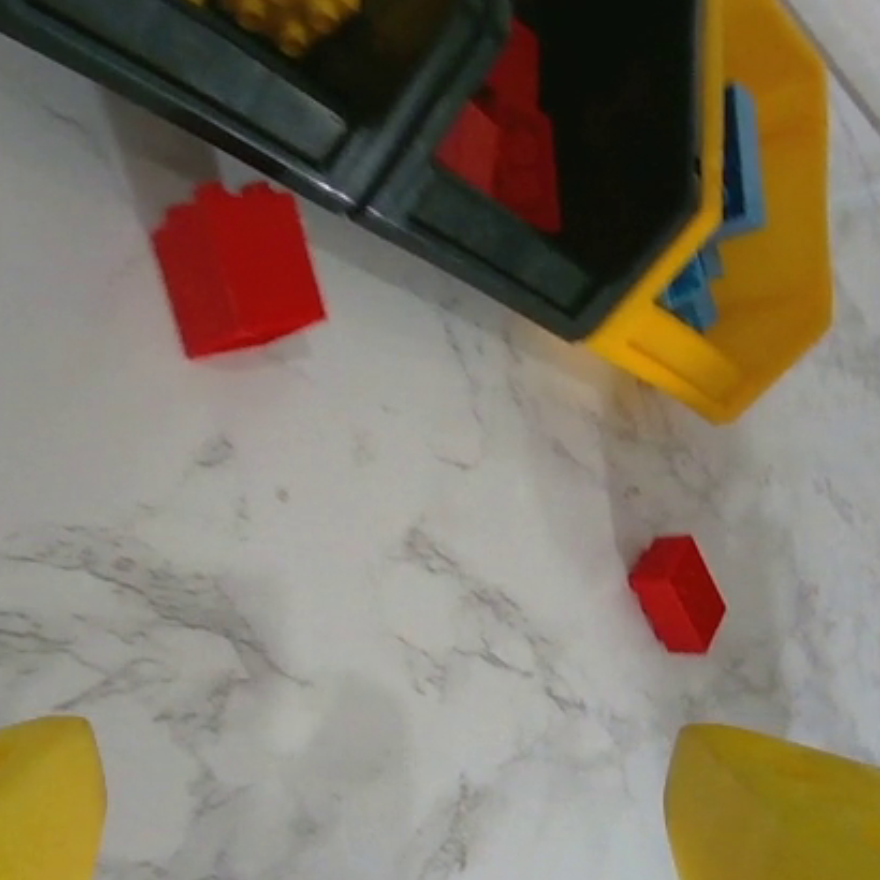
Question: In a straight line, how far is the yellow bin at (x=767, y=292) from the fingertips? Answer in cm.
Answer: 38.4 cm, roughly.

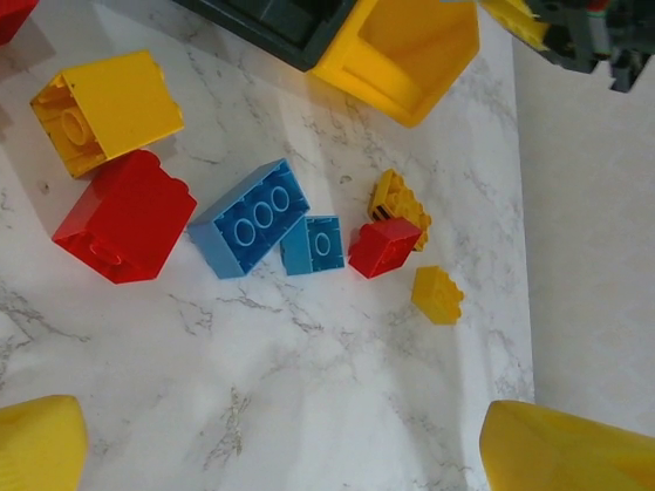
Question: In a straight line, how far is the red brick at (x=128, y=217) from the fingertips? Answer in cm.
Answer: 10.3 cm, roughly.

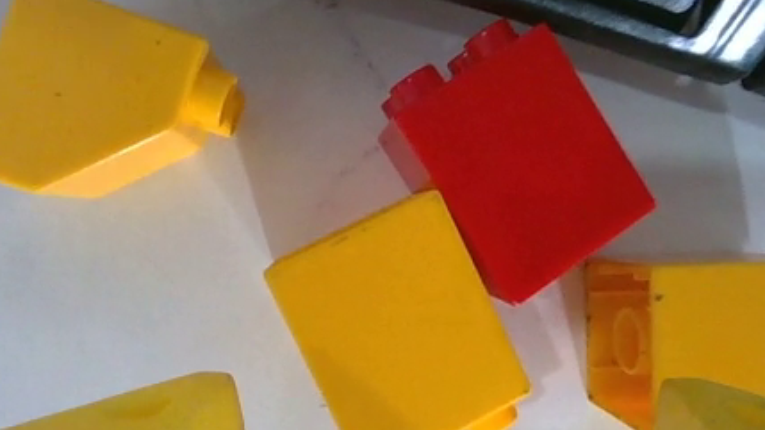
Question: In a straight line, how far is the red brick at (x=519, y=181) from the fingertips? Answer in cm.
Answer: 4.2 cm, roughly.

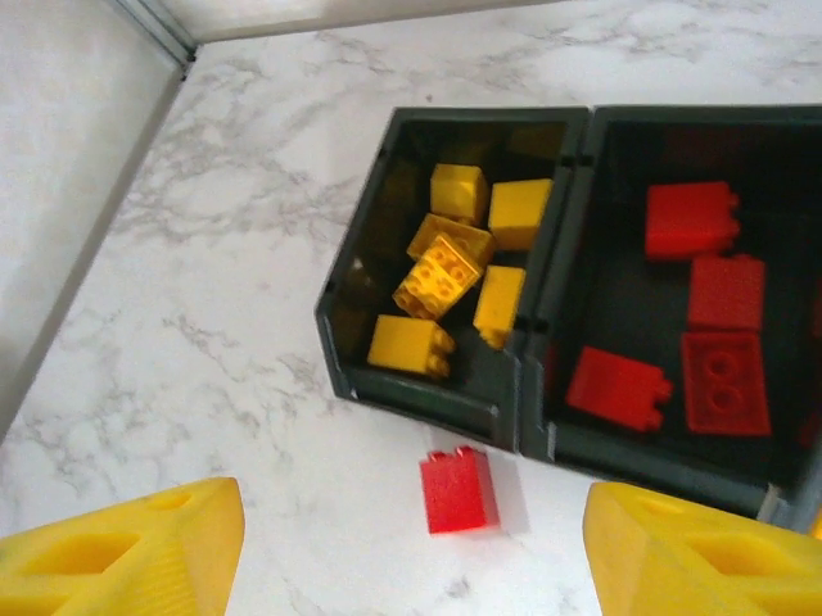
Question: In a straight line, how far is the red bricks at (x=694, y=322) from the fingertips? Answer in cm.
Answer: 22.5 cm, roughly.

